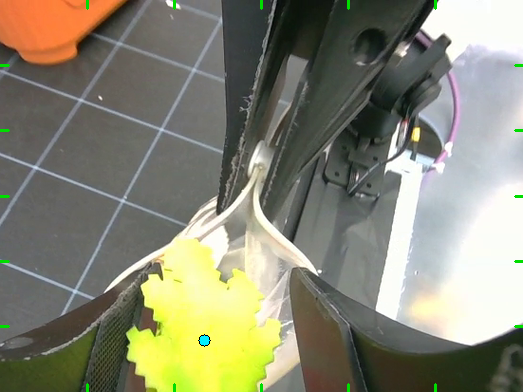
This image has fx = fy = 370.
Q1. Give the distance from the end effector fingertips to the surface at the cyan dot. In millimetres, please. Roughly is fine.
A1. 40 mm.

